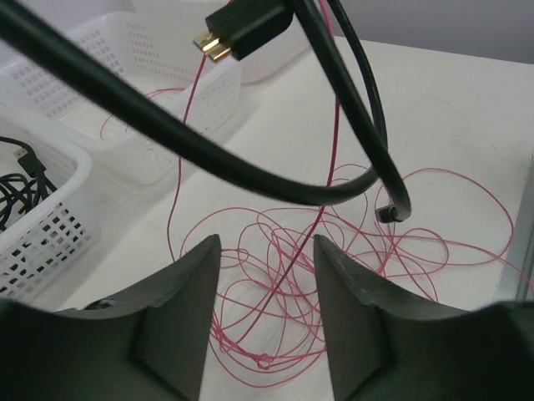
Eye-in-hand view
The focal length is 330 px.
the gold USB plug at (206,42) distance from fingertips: 9.0 cm
